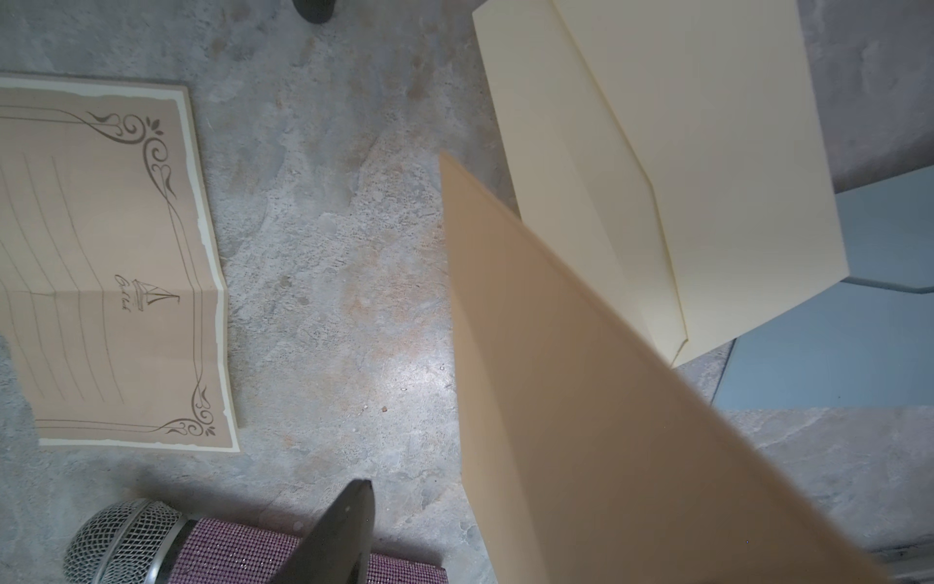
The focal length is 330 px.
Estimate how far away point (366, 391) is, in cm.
20.3
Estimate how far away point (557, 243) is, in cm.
18.0
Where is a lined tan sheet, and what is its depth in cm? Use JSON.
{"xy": [111, 263], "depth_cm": 16.6}
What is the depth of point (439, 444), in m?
0.22
